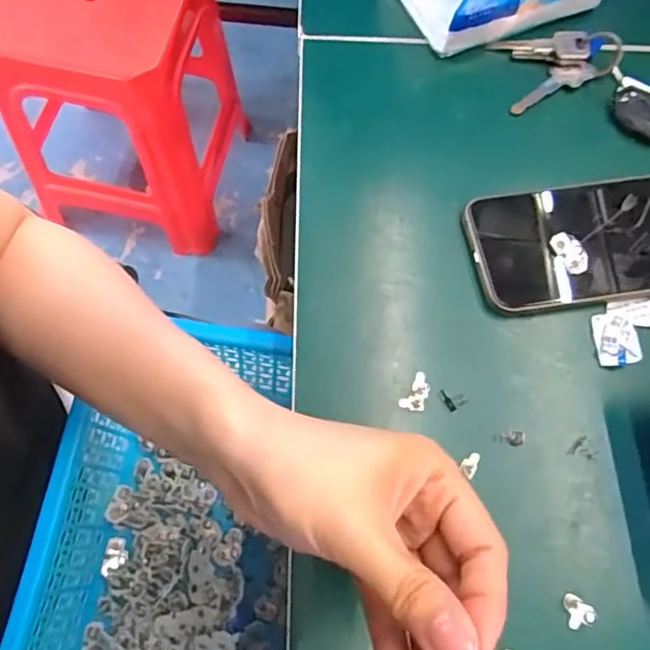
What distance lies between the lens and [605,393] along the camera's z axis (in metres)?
0.356

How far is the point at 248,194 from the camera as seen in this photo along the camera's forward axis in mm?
1223

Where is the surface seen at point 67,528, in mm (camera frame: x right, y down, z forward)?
(-167, 128, 377)

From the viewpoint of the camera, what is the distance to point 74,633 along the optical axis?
1.309 feet

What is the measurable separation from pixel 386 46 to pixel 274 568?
0.393 metres

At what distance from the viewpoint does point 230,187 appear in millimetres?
1211

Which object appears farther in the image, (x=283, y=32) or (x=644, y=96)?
(x=283, y=32)

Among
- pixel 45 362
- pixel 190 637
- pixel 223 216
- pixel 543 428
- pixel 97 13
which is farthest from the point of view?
pixel 223 216

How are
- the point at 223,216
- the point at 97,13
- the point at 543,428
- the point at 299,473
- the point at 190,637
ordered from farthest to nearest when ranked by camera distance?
the point at 223,216 > the point at 97,13 > the point at 190,637 > the point at 543,428 > the point at 299,473

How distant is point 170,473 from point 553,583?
26.3 centimetres

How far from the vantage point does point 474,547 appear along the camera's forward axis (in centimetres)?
22.7

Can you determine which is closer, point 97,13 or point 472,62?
point 472,62

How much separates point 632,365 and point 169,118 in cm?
68.8

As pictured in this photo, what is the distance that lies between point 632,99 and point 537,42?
80 millimetres

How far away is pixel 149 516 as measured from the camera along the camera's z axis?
0.432 meters

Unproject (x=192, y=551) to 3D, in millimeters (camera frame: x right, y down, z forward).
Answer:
(-95, 156, 420)

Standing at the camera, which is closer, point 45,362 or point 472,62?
point 45,362

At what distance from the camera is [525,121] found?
0.412 metres

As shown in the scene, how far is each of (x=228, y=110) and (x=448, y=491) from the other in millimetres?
1076

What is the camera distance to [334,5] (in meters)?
0.585

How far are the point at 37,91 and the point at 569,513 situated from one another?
2.809 feet

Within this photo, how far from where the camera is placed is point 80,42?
2.553 feet

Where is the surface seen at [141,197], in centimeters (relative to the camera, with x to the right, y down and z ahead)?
(-33.3, -23.2, 101.3)
